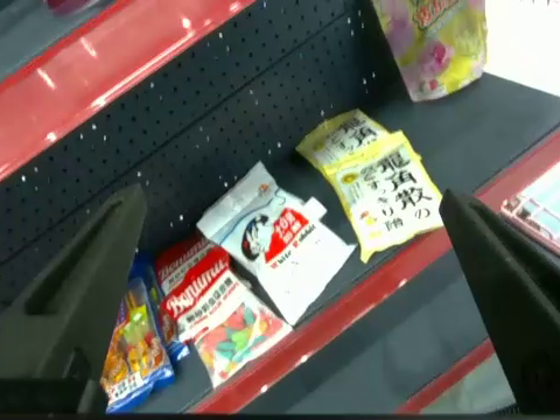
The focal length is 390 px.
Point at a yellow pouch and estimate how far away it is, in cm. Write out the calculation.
Position in the image: (377, 181)
Endpoints: (345, 212), (426, 173)
Size in pixels = √((426 - 345)² + (212 - 173)²) = 90 px
Actual size ≈ 12.4 cm
Distance = focal length · actual size / size in pixels = 390 · 12.4 / 90 = 53.7 cm
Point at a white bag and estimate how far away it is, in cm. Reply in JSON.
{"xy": [280, 238], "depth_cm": 55.7}
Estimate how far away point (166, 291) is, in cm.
62.5
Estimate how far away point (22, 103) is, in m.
0.21
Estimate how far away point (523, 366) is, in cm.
9.1
